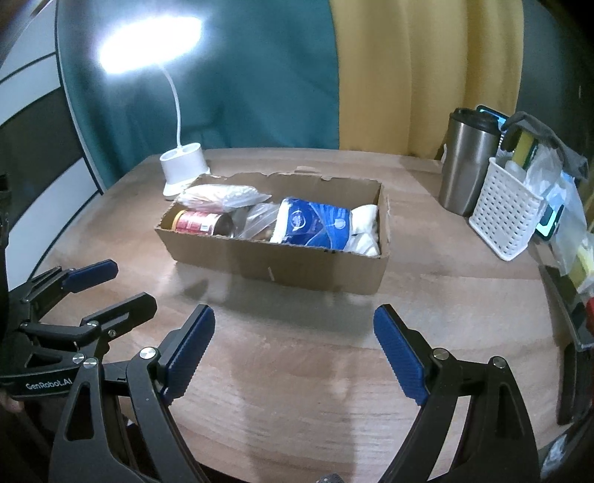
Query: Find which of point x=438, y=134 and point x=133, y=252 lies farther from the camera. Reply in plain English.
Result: Given point x=438, y=134 and point x=133, y=252, the farther one from the lens is point x=438, y=134.
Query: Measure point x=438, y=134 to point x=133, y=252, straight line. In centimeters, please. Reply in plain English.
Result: The distance of point x=438, y=134 from point x=133, y=252 is about 66.0 centimeters.
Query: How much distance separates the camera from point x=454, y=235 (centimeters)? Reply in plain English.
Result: The depth of point x=454, y=235 is 27.1 centimeters.
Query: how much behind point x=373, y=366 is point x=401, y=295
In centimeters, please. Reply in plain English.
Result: Behind point x=373, y=366, at a greater camera distance, sits point x=401, y=295, by 4.7 centimeters.
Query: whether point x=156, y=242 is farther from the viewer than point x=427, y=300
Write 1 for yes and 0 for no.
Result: 1
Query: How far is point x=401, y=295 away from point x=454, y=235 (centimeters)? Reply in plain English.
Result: In the real scene, point x=401, y=295 and point x=454, y=235 are separated by 14.4 centimeters, point to point.
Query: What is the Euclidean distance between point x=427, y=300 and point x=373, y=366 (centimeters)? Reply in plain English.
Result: Measured in 3D, the distance from point x=427, y=300 to point x=373, y=366 is 9.5 centimeters.
